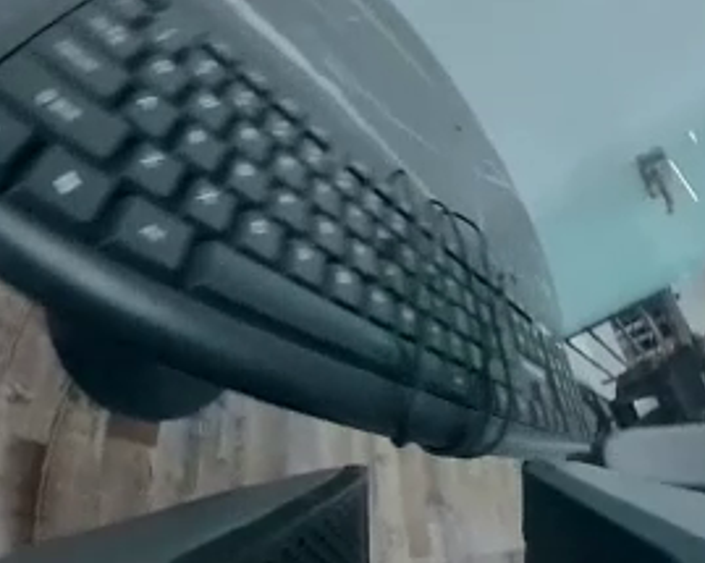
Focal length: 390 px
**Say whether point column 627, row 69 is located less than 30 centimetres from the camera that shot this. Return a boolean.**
false

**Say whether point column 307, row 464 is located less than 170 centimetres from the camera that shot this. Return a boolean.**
true

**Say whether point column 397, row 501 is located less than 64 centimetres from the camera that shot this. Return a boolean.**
false

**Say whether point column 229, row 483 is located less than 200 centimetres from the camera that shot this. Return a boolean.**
true

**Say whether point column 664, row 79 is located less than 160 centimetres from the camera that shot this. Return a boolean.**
true

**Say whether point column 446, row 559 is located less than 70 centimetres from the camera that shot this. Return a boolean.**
false

